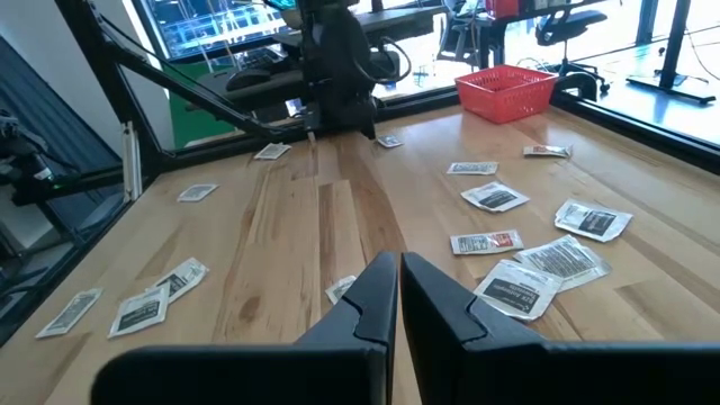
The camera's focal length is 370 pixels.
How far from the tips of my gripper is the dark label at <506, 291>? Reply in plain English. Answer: Straight-line range from the fingertips to the dark label at <506, 291>: 20.6 centimeters.
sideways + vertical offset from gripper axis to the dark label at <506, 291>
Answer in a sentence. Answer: Aligning the claw with the dark label at <506, 291> in the gripper frame takes 9.7 centimeters right and 10.8 centimeters down.
